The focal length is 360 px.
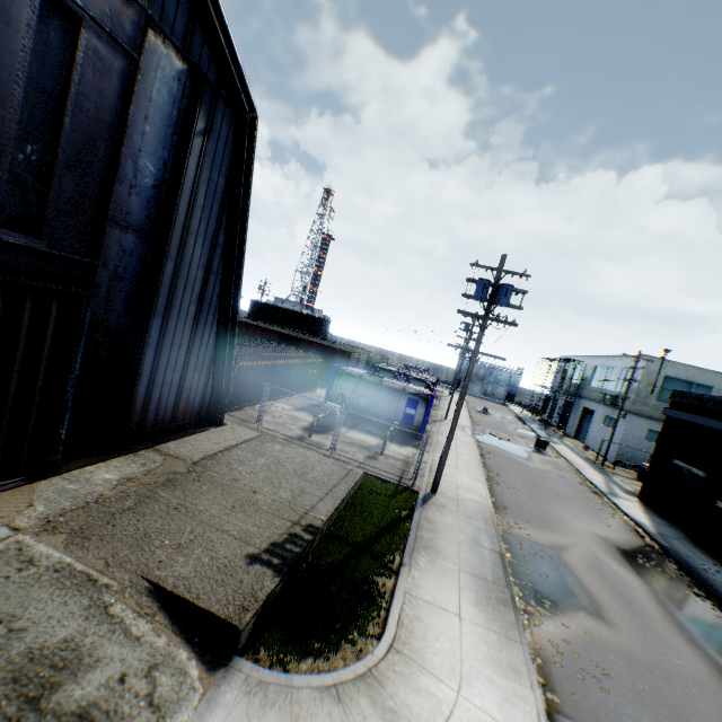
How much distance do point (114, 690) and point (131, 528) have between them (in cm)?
318

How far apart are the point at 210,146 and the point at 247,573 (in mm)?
11218

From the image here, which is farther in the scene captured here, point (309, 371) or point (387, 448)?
point (309, 371)

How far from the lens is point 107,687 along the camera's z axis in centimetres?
476

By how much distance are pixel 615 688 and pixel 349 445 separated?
1234 centimetres

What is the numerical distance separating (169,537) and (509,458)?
901 inches

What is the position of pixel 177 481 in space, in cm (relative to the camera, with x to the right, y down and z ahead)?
(-490, 321, 966)

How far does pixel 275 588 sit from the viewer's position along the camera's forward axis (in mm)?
7039

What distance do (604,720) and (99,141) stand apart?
15.1m

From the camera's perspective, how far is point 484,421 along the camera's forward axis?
38.6 m

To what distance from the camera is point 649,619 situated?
34.1 feet

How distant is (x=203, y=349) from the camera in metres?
12.7

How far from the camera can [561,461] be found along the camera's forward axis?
28562 mm

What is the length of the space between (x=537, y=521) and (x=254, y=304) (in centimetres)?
4782

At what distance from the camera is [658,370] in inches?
1202

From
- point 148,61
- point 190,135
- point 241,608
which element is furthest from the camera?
point 190,135

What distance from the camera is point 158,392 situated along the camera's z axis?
37.0ft

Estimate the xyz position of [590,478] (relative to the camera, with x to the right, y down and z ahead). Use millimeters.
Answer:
(15690, 8057, 24672)

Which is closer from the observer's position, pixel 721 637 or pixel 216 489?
pixel 216 489

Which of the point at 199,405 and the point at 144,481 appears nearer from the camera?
the point at 144,481

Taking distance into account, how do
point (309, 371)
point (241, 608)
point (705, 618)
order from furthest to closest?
point (309, 371) → point (705, 618) → point (241, 608)

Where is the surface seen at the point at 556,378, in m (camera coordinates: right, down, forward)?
(24.42, 2.18, 45.03)

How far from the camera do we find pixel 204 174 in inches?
419
